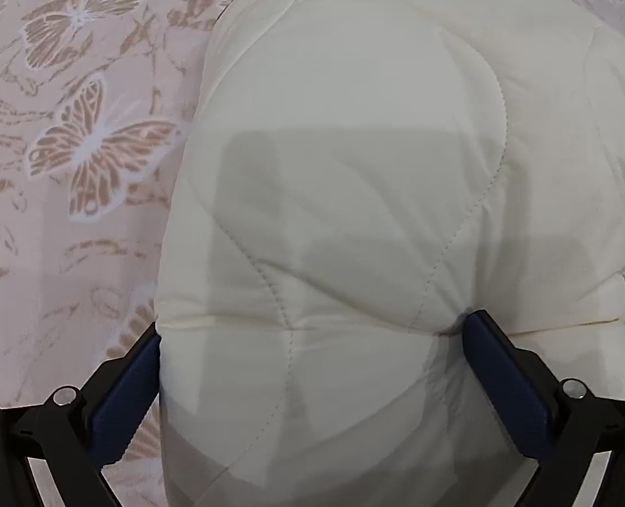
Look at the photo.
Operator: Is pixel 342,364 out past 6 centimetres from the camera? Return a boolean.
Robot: true
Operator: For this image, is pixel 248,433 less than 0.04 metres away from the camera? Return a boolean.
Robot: false
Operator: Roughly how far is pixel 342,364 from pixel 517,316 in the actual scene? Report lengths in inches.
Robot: 2.5
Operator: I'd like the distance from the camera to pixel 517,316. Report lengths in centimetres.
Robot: 10.4
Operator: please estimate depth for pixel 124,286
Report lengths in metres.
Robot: 0.155
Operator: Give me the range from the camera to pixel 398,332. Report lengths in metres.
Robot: 0.101
